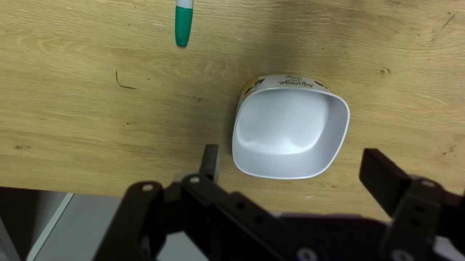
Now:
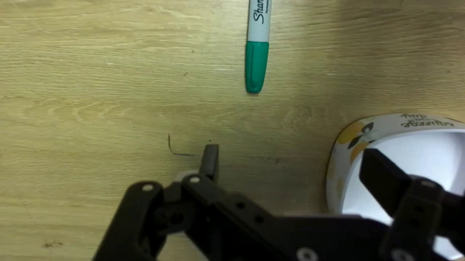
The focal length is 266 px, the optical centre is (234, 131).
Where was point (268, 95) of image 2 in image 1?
[193, 49]
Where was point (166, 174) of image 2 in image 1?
[114, 101]
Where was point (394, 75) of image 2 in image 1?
[285, 46]
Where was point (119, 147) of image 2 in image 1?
[76, 75]
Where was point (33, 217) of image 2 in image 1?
[5, 124]
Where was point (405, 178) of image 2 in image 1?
on the gripper
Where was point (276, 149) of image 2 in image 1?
[199, 91]
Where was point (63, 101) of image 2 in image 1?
[29, 33]
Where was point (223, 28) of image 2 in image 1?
out of view
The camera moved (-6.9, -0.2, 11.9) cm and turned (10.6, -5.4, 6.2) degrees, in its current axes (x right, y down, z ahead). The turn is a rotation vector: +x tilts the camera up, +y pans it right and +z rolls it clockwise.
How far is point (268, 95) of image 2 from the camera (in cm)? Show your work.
Same point in image 1: (193, 49)
Lens distortion: small
Without the rotation = (193, 49) rotated by (-10.6, 5.4, -6.2) degrees = (214, 104)
Parallax in x = 214 - 268 = -54 px
Pixels from centre = 214 - 234 = -20 px
Depth = (focal length * move right - pixels from centre * move ahead) / parallax = (266 * (-6.9) - (-20) * 11.9) / (-54) = (-1835.4 - (-238)) / (-54) = -1597.4 / (-54) = 29.6 cm
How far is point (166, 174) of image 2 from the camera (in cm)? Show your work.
Same point in image 1: (114, 101)
Lens distortion: small
Without the rotation = (114, 101) rotated by (-10.6, 5.4, -6.2) degrees = (143, 162)
Parallax in x = 143 - 166 = -23 px
Pixels from centre = 143 - 234 = -91 px
Depth = (focal length * move right - pixels from centre * move ahead) / parallax = (266 * (-6.9) - (-91) * 11.9) / (-23) = (-1835.4 - (-1082.9)) / (-23) = -752.5 / (-23) = 32.7 cm
